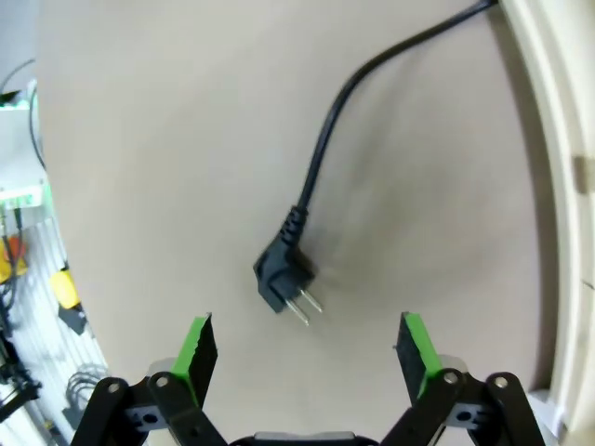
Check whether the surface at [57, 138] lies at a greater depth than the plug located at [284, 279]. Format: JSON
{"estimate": true}
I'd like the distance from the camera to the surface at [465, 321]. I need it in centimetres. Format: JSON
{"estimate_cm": 21.8}
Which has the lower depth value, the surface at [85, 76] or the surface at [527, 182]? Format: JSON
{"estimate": "surface at [527, 182]"}
